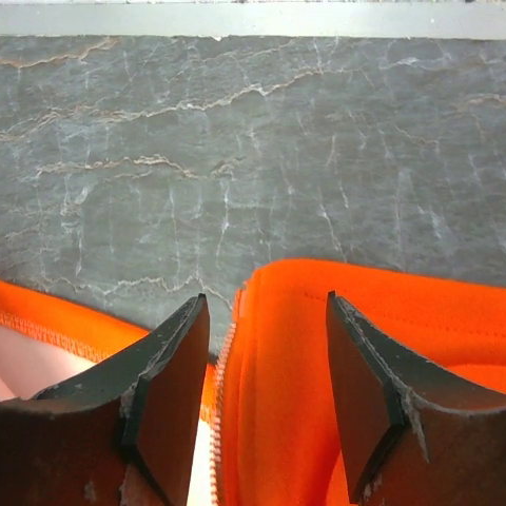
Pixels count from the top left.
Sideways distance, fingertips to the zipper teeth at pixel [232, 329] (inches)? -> Roughly 0.5in to the left.
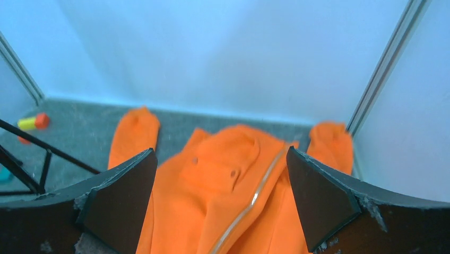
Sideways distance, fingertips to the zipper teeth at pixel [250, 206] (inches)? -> Roughly 2.3in to the right.
